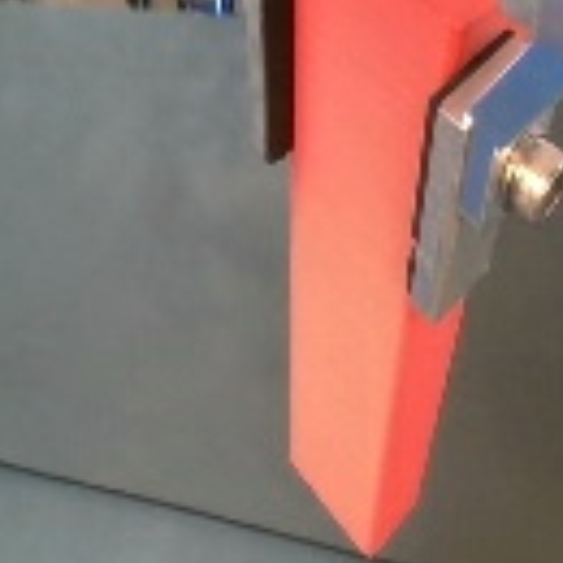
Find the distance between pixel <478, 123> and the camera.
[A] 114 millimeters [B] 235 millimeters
[A] 114 millimeters
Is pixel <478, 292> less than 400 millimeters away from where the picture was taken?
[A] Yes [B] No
[A] Yes
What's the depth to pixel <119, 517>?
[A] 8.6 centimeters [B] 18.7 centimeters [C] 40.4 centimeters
[C] 40.4 centimeters
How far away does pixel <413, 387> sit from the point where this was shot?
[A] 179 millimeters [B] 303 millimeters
[A] 179 millimeters
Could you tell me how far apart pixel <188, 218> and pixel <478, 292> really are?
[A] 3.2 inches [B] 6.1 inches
[B] 6.1 inches
